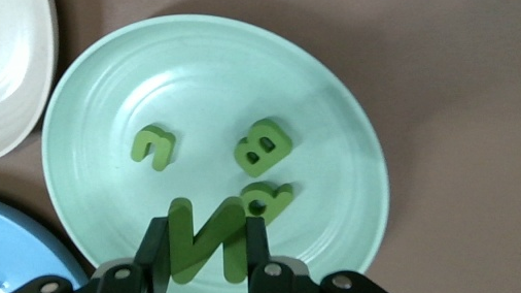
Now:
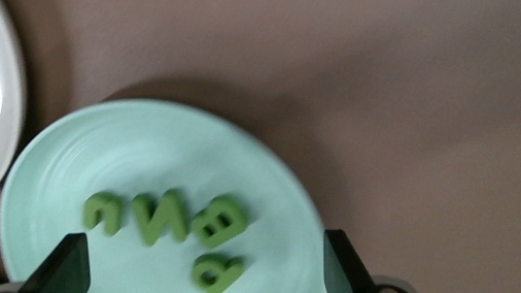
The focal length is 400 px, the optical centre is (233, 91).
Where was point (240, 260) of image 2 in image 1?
[289, 188]
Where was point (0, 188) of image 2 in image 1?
[39, 127]
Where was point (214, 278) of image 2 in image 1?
[263, 207]
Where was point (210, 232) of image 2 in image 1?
[253, 159]
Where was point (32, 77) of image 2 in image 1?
[62, 11]
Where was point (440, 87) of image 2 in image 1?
out of view
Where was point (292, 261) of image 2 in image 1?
[346, 183]
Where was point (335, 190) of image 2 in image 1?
[388, 105]
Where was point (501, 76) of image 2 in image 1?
out of view
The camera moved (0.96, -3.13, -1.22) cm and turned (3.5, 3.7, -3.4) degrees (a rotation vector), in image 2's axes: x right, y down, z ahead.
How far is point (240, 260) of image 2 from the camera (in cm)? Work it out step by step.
Same point in image 1: (289, 188)
Lens distortion: small
Without the rotation = (289, 188) rotated by (-3.5, -3.7, 3.4) degrees = (257, 216)
Parallax in y = 216 − 260 = -44 px
Pixels from centre = 216 − 91 = 125 px
Depth = (focal length × move down − pixels from centre × move ahead) ÷ parallax = (400 × (-3.13) − 125 × (-1.22)) ÷ (-44) = (-1252 − (-152.5)) ÷ (-44) = -1099.5 ÷ (-44) = 25.0 cm
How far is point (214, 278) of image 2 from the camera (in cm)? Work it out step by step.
Same point in image 1: (263, 207)
Lens distortion: small
Without the rotation = (263, 207) rotated by (-3.5, -3.7, 3.4) degrees = (230, 235)
Parallax in y = 235 − 278 = -43 px
Pixels from centre = 235 − 91 = 144 px
Depth = (focal length × move down − pixels from centre × move ahead) ÷ parallax = (400 × (-3.13) − 144 × (-1.22)) ÷ (-43) = (-1252 − (-175.68)) ÷ (-43) = -1076.32 ÷ (-43) = 25.0 cm
